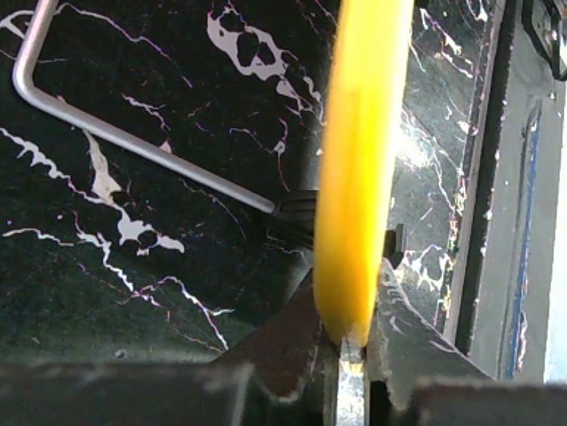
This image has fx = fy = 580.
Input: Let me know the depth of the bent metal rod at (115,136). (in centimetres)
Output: Roughly 19.6 cm.
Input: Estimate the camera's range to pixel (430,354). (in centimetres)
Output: Roughly 9.1 cm from the viewpoint.
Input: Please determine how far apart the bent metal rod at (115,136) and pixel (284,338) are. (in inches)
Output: Somewhere around 4.8 in.
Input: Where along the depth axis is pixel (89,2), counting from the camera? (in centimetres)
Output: Somewhere near 19.3 cm.
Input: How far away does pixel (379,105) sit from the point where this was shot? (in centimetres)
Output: I'd say 8.3 cm.
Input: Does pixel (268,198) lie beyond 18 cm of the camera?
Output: yes
